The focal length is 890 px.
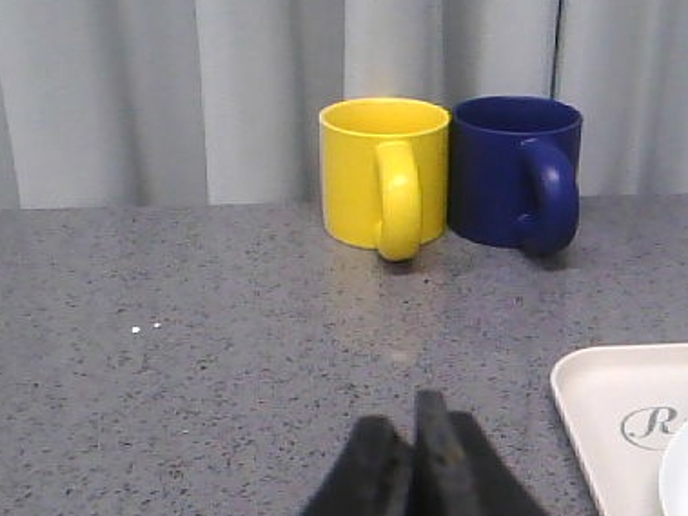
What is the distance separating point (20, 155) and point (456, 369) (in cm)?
37.9

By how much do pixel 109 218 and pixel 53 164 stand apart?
0.06 m

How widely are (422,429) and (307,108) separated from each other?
1.920ft

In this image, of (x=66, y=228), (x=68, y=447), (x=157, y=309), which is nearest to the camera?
(x=68, y=447)

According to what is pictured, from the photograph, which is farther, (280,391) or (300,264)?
(300,264)

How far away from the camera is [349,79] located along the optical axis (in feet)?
2.13

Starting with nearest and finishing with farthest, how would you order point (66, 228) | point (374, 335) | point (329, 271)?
point (374, 335) < point (329, 271) < point (66, 228)

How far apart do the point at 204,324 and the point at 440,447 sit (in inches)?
16.63

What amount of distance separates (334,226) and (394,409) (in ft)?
0.69

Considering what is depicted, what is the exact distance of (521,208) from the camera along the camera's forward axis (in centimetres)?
58.1

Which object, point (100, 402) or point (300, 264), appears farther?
point (300, 264)

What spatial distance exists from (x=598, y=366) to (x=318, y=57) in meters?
0.33

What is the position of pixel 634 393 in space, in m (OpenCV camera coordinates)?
(0.145, 0.068, 0.437)

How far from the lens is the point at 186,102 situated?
2.220ft

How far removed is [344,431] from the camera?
0.42 metres

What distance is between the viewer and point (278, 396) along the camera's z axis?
1.469 feet

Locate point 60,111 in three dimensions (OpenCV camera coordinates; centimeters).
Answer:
(-20.2, -10.4, 65.9)

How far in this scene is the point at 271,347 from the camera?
49.1cm

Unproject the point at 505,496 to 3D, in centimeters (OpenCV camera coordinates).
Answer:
(1.7, 2.5, 9.2)

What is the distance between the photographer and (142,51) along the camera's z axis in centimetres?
66.7

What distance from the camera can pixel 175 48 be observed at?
0.66 meters

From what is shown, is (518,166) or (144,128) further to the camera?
(144,128)

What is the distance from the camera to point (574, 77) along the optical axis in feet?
2.05
